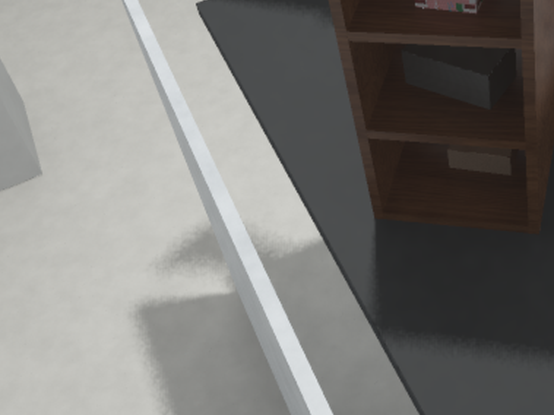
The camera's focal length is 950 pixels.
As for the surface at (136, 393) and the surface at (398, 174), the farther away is the surface at (136, 393).
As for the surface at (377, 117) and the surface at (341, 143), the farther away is the surface at (341, 143).
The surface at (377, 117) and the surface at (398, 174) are 0.17 metres apart.
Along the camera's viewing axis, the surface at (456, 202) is 1.33 metres out.
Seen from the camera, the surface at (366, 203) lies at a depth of 1.39 metres.
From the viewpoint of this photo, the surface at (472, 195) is 1.33 metres away.
